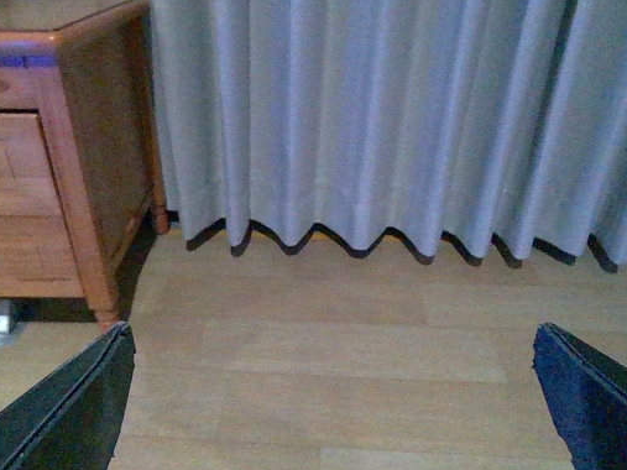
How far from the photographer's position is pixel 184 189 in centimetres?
97.9

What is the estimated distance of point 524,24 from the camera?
0.79 metres

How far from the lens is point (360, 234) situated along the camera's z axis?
3.383ft

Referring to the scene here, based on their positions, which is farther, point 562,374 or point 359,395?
point 359,395

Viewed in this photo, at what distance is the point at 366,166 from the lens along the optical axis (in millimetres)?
938

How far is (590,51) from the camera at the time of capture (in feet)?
2.73

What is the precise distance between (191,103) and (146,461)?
601 millimetres

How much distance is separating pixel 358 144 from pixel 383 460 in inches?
21.40

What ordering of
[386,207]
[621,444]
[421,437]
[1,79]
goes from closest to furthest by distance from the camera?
[621,444]
[1,79]
[421,437]
[386,207]

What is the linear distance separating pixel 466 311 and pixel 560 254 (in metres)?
0.33

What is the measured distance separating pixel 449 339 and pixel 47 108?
2.380 ft

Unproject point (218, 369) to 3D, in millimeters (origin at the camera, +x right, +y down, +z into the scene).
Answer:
(-158, 222, 807)

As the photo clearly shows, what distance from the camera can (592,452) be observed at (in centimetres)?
8.7

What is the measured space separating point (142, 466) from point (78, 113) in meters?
0.48

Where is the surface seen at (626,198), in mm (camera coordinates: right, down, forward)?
(600, -70, 966)

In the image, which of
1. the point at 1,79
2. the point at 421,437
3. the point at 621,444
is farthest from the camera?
the point at 421,437

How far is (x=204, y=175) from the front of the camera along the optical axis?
100.5cm

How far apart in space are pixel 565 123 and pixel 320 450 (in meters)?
0.70

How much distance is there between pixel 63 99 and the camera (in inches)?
22.61

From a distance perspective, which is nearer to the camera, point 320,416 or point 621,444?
point 621,444

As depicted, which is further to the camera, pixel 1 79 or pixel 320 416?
pixel 320 416

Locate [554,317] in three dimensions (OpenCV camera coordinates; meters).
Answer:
(0.454, 0.155, 0.947)

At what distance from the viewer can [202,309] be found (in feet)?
3.04
